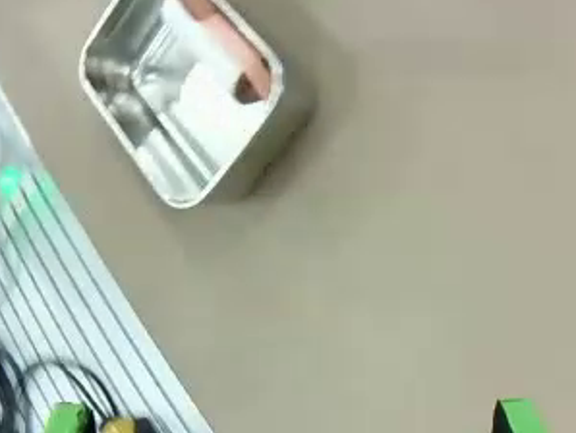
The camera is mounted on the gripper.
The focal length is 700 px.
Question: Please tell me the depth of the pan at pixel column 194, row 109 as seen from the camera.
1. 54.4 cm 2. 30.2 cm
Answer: 1

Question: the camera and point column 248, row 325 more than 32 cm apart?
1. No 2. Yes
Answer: 2

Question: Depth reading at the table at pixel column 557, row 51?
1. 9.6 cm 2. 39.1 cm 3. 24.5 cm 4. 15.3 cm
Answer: 2

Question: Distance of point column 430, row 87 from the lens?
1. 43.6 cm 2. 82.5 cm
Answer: 1

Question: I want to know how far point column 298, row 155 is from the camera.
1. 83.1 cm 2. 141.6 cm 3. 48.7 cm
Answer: 3

